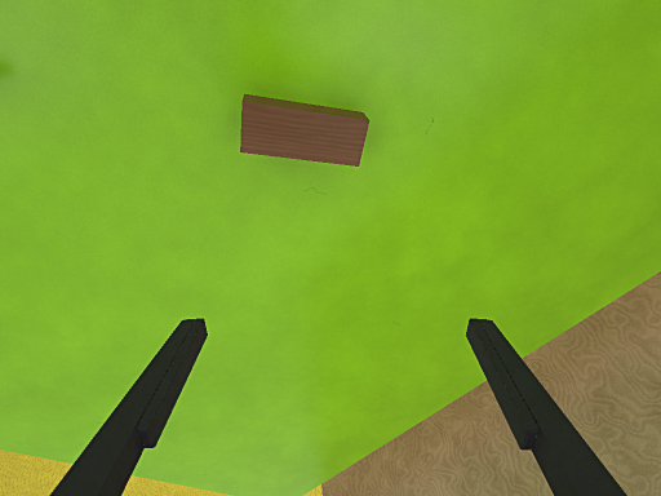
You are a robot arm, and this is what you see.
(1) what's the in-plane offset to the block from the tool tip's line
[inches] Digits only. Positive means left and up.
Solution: 0.6, 1.5
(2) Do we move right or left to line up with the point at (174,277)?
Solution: left
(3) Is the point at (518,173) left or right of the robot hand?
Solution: right
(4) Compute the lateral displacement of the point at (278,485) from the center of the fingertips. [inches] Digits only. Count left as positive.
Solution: 2.6
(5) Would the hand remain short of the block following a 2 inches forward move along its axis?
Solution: yes
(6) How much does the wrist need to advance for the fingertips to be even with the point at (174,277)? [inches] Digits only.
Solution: 4.4
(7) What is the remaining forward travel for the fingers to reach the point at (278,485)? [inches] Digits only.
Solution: 6.4
